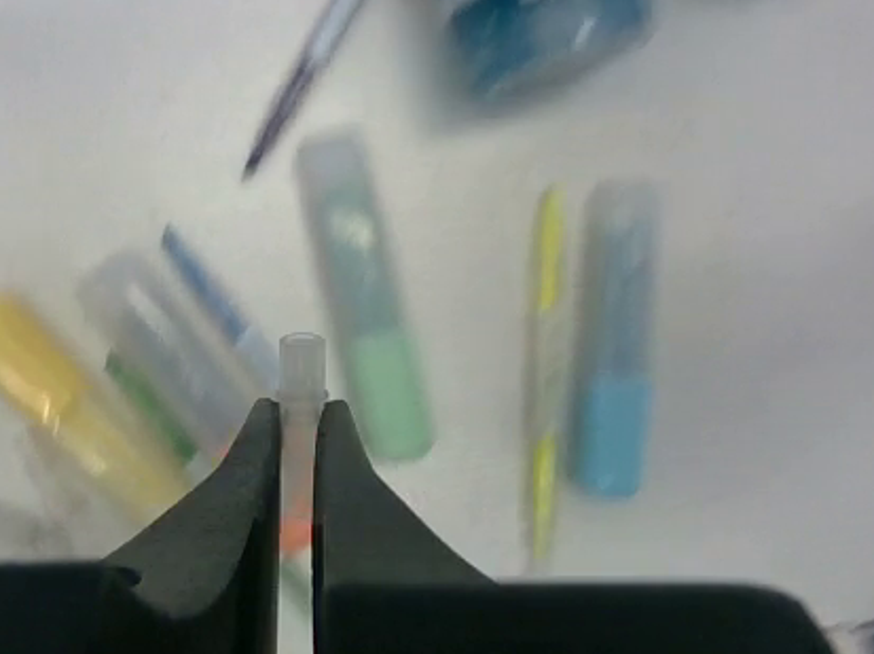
the green marker seen at (x=362, y=297) long side - 13 centimeters
measured distance the green marker seen at (x=362, y=297) to the dark thin pen seen at (x=331, y=26) - 11 centimeters
the dark thin pen seen at (x=331, y=26) observed depth - 33 centimeters
the yellow thin pen seen at (x=547, y=354) / the yellow marker seen at (x=56, y=390) distance - 19 centimeters
depth at the blue marker seen at (x=616, y=339) - 34 centimeters
the green marker seen at (x=362, y=297) real width - 3 centimeters
